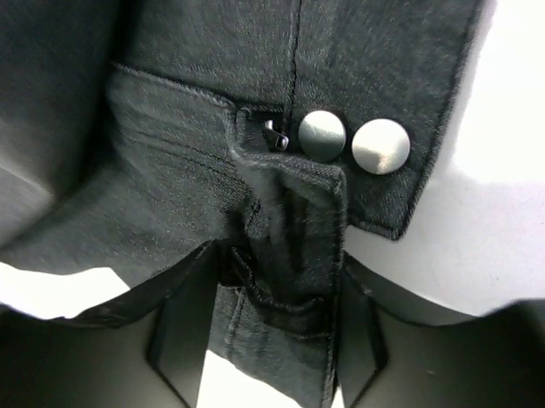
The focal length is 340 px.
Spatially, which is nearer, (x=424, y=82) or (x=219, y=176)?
(x=424, y=82)

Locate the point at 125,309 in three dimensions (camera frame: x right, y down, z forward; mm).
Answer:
(-33, 24, 76)

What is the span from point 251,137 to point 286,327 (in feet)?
0.235

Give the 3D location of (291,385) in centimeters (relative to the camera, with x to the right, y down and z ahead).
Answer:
(0.8, 7.5, 14.1)

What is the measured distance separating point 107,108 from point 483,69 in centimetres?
14.9

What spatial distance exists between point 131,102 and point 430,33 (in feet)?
0.389

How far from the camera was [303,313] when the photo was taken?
0.123 metres

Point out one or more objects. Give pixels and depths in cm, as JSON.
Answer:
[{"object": "trousers", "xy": [185, 168], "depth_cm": 14.8}]

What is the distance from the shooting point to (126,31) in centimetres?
14.0

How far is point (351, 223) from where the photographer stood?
0.420 feet

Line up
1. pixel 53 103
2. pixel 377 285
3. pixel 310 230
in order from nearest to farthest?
pixel 377 285 → pixel 310 230 → pixel 53 103

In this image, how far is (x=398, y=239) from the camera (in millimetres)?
124

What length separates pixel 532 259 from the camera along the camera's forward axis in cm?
10.6

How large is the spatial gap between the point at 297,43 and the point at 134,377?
0.108 m

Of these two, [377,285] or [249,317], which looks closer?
[377,285]

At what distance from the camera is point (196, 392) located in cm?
10.3

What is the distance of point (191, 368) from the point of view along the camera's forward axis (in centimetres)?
9.6

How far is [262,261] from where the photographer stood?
0.129 meters
